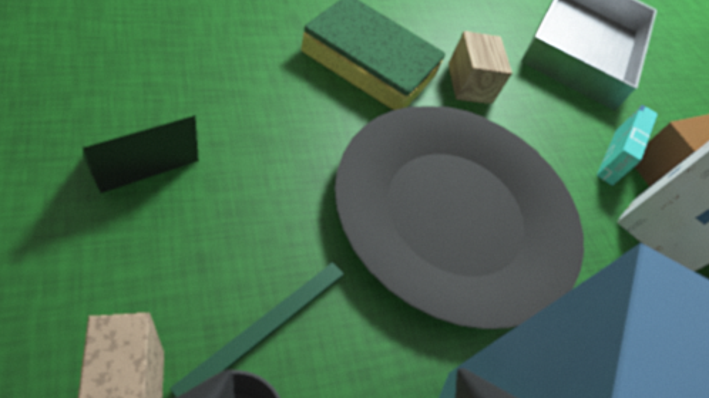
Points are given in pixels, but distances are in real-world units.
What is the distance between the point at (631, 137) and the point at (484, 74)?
12.5 cm.
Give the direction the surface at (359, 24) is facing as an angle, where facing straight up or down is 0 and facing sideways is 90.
0 deg.
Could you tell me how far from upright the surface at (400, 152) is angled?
67 deg.
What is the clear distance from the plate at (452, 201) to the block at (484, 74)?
2.8 cm.
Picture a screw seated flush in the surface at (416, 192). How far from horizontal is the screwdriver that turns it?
90 deg.
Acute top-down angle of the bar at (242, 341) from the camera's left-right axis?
44 deg.
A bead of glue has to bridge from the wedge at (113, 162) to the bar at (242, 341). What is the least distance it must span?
11.4 cm.
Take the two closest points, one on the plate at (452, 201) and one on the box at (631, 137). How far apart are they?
5.1 cm.
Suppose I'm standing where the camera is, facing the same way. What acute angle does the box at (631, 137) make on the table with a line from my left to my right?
57 deg.
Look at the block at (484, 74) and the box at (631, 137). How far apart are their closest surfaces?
10.3 cm.
